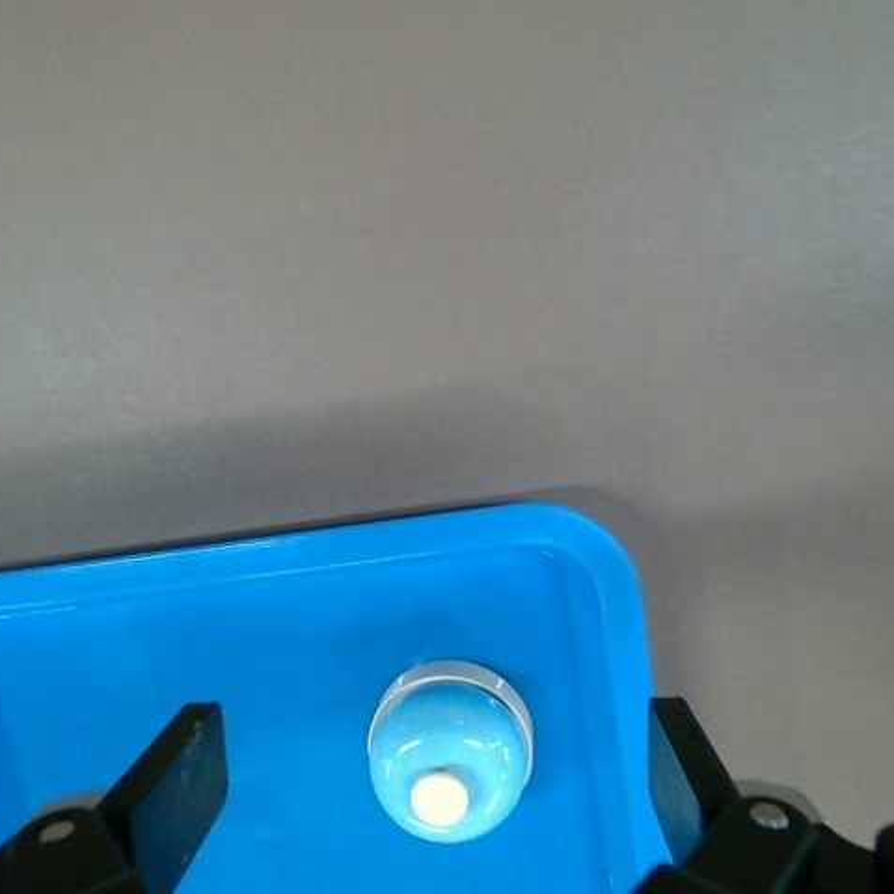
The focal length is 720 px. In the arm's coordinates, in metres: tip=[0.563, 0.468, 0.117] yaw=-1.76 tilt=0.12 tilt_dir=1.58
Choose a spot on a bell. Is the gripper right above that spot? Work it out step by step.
Bell: pixel (451, 751)
Spot straight below the gripper: (486, 565)
Offset right in the picture ≈ -0.009 m
Offset up in the picture ≈ -0.058 m
Picture right, in the arm's axes = (cos(yaw), sin(yaw)) = (cos(-1.76), sin(-1.76)) = (-0.188, -0.982)
Picture up, in the arm's axes = (-sin(yaw), cos(yaw)) = (0.982, -0.188)
Move = offset right · picture right + offset up · picture up = -0.009 · (-0.188, -0.982) + (-0.058) · (0.982, -0.188) = (-0.055, 0.020) m
New position = tip + move = (0.563, 0.468) + (-0.055, 0.020) = (0.508, 0.488) m
Length of the move = √((-0.055)² + 0.020²) = 0.059 m
Lined up (within 0.02 m)? 0.059 ≥ 0.02, so no
